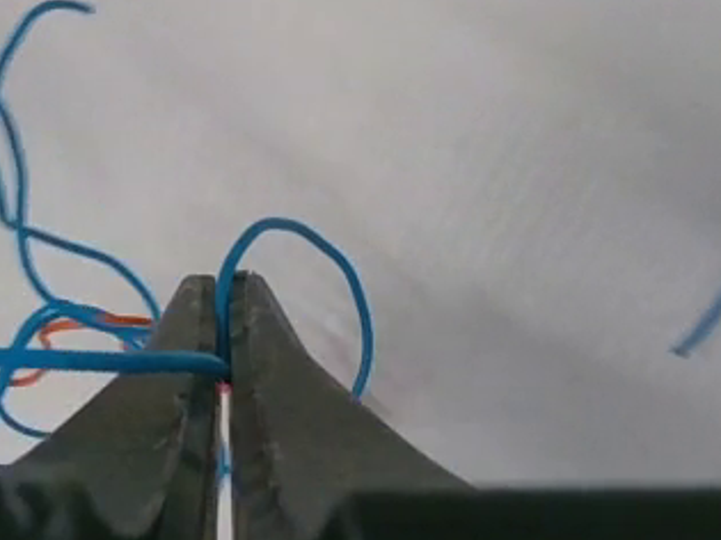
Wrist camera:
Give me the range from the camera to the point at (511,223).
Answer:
21.9 centimetres
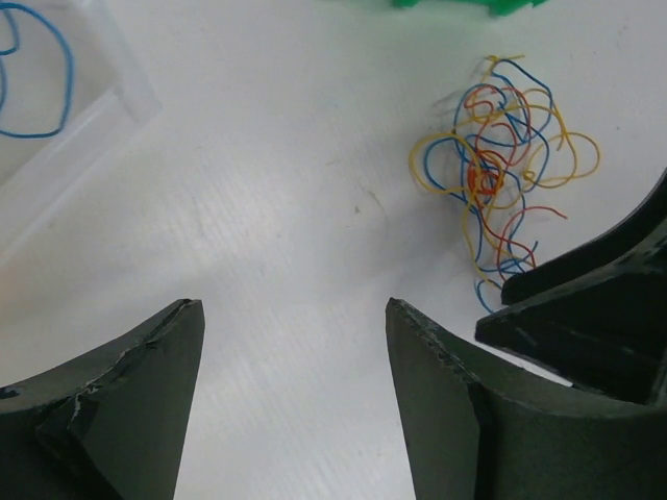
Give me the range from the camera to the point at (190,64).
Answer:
25.0 centimetres
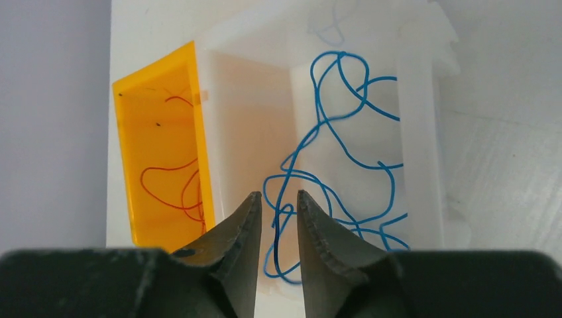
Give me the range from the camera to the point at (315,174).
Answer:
21.3 centimetres
